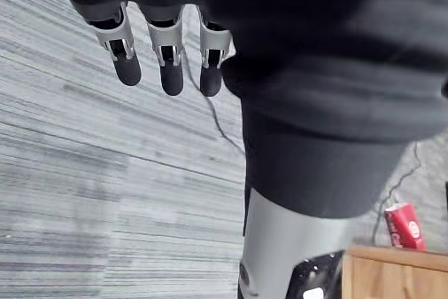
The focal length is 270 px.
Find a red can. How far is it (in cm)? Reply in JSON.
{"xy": [405, 228], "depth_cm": 134.0}
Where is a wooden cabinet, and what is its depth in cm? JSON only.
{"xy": [410, 293], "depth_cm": 82.0}
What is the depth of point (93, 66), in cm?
61.0
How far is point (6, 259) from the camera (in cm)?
47.5
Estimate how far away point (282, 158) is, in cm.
6.7
